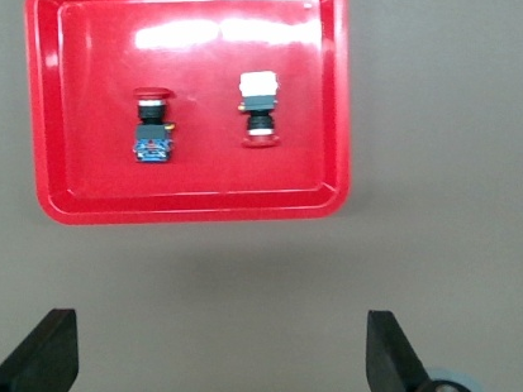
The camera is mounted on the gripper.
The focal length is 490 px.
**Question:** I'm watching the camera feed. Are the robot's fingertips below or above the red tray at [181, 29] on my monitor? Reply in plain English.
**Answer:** The robot's fingertips appear below the red tray at [181, 29] in the picture.

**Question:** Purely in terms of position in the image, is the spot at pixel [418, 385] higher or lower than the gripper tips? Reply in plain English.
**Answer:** The spot at pixel [418, 385] is lower in the image.

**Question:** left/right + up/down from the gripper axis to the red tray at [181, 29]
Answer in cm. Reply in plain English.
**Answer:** To line the gripper up with the red tray at [181, 29] in its own frame, it should move 7.0 cm left and 14.5 cm up.

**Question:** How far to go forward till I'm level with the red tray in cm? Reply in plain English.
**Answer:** Projected onto the approach axis, the distance from the fingertips to the red tray comes to 38.4 cm.

